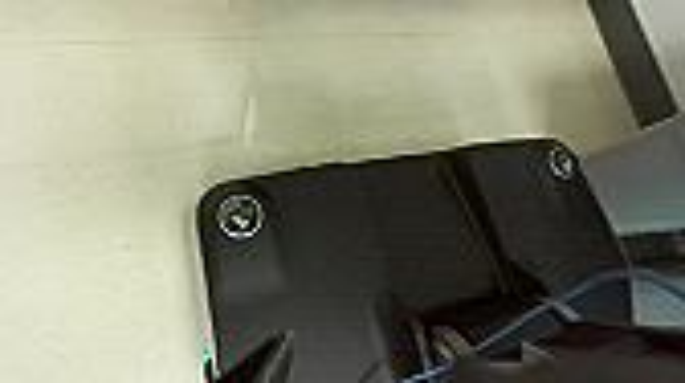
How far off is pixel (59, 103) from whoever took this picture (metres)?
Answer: 0.707 m
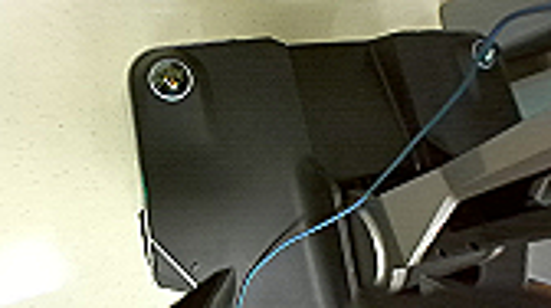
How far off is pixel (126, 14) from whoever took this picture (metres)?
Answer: 0.654 m
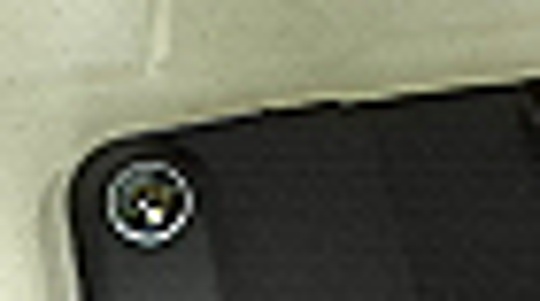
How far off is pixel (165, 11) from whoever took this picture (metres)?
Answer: 0.834 m
